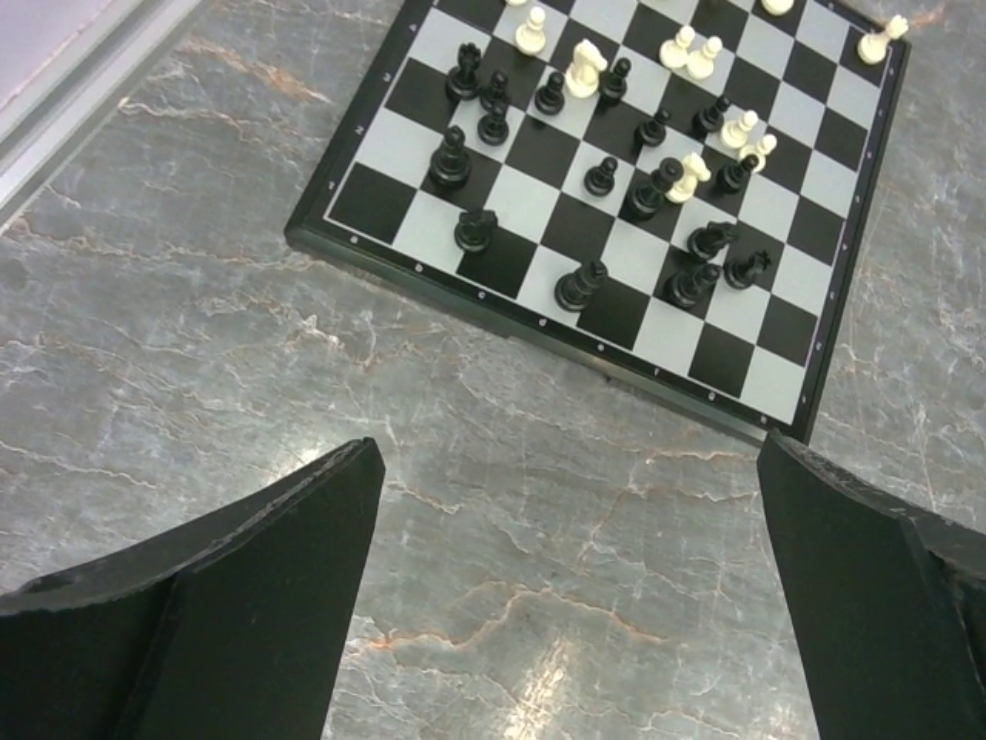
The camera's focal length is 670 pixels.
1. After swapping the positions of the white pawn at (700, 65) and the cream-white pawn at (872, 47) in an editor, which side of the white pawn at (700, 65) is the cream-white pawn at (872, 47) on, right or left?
left
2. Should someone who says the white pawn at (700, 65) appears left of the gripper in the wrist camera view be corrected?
yes
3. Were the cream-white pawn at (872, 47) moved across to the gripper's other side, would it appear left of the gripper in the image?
yes
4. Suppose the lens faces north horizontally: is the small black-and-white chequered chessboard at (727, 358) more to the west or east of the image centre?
east
